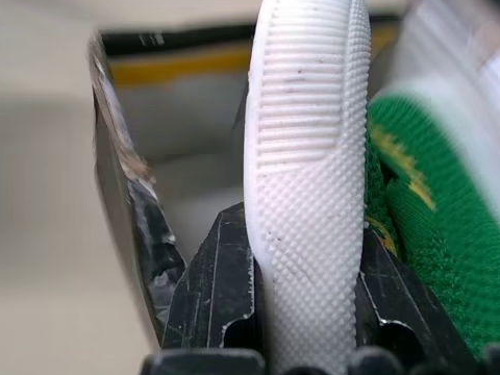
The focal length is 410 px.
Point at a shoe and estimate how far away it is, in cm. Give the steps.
Pixel: (309, 163)
Endpoints: (244, 166), (364, 170)
Apparent span = √((364 - 244)² + (170 - 166)²) = 120 px
Real span ≈ 2.1 cm
Depth = focal length · real span / apparent span = 410 · 2.1 / 120 = 7.2 cm
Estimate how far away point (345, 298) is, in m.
0.065
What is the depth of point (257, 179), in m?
0.066
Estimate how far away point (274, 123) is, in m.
0.067
